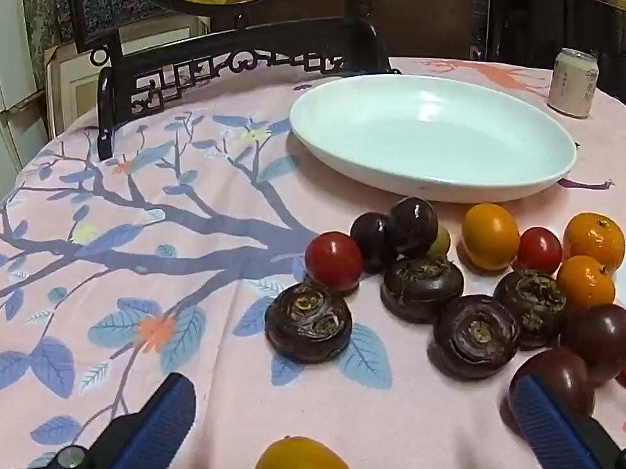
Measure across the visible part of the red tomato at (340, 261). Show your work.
Real size ≈ 3.1 cm
Endpoints: (306, 250), (363, 269)
Size in pixels = √((363 - 306)² + (269 - 250)²) = 60 px
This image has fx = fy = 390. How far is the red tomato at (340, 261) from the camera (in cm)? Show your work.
Distance = focal length · real size / size in pixels = 390 · 3.1 / 60 = 20.1 cm
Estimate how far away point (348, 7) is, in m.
0.463
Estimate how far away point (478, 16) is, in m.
1.016
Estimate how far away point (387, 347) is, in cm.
18.8
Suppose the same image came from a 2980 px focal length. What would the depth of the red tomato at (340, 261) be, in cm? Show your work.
Distance = focal length · real size / size in pixels = 2980 · 3.1 / 60 = 154.0 cm
